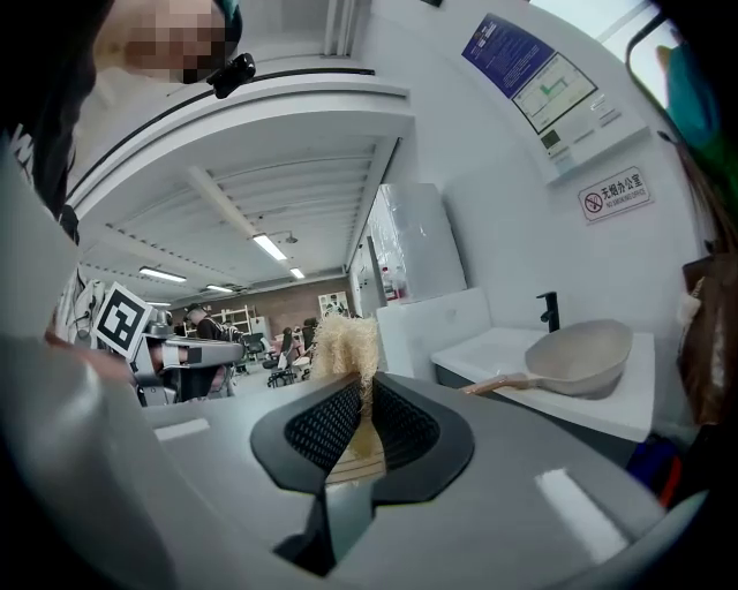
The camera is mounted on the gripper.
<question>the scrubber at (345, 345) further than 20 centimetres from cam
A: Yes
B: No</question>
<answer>B</answer>
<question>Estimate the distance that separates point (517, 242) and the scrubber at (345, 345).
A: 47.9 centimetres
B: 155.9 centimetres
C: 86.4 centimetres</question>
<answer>C</answer>
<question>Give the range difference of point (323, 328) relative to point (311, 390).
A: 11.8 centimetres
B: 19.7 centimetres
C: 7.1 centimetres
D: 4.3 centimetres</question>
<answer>D</answer>
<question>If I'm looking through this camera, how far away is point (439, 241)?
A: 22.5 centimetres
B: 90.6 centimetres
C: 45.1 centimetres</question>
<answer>B</answer>
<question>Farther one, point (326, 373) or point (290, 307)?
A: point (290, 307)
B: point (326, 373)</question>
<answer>A</answer>
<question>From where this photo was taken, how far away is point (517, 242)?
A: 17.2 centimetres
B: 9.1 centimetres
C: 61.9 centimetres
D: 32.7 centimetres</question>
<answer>C</answer>
